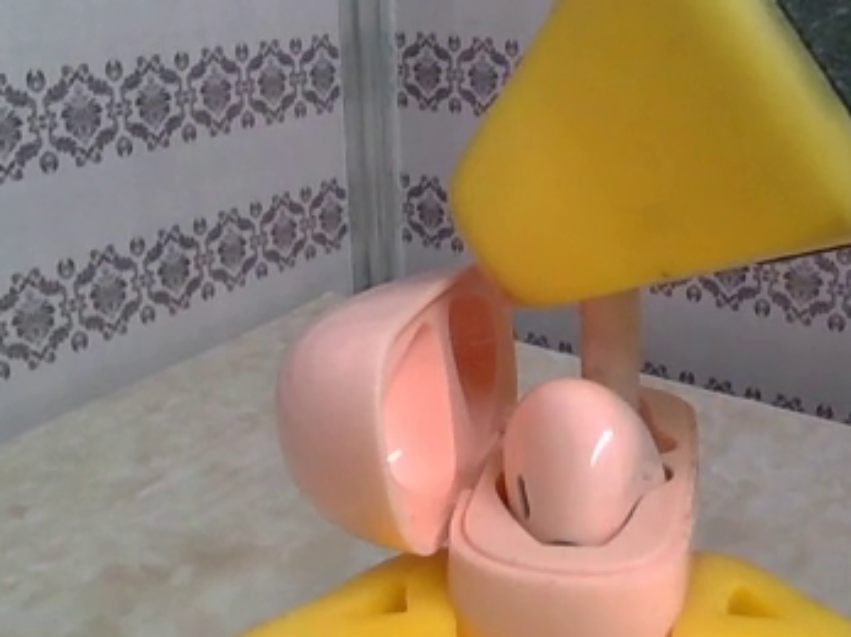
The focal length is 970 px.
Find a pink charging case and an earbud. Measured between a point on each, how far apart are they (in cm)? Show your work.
Pink charging case: pixel (403, 383), depth ~ 8.1 cm
Earbud: pixel (582, 461), depth ~ 7.8 cm
Difference across the image ~ 1.6 cm
Depth difference = 8.1 - 7.8 = 0.3 cm
Straight-line distance = sqrt(difference across the image**2 + depth difference**2) = sqrt(1.6**2 + 0.3**2) = 1.6 cm
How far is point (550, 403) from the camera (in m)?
0.081
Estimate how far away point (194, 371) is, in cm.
74.9
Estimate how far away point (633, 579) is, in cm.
7.3
